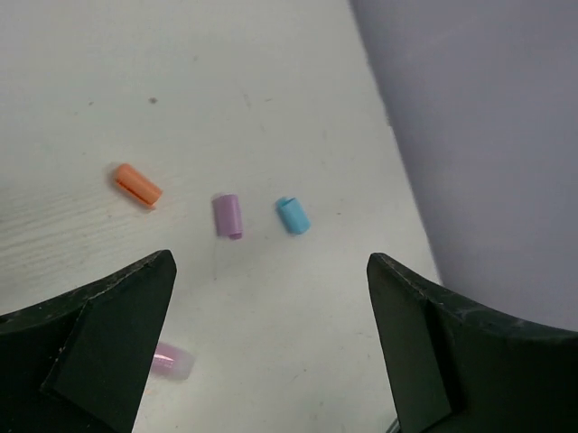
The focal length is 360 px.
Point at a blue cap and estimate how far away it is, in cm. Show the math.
Position in the image: (292, 214)
Opposite edges: (283, 197), (301, 234)
Size in pixels = √((301 − 283)² + (234 − 197)²) = 41 px
True size ≈ 4.8 cm
Distance = focal length × true size / size in pixels = 360 × 4.8 / 41 = 42.1 cm
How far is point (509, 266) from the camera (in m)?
0.589
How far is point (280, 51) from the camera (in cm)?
45.4
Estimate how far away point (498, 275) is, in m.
0.607
